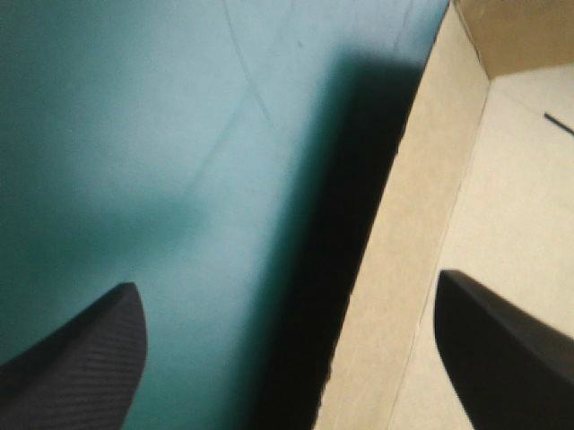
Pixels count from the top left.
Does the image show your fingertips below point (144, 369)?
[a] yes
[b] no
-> b
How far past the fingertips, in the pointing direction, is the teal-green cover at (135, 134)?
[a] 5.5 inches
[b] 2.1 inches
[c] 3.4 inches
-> c
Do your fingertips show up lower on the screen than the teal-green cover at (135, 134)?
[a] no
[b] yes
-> b
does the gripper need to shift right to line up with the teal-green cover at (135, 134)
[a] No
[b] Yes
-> a
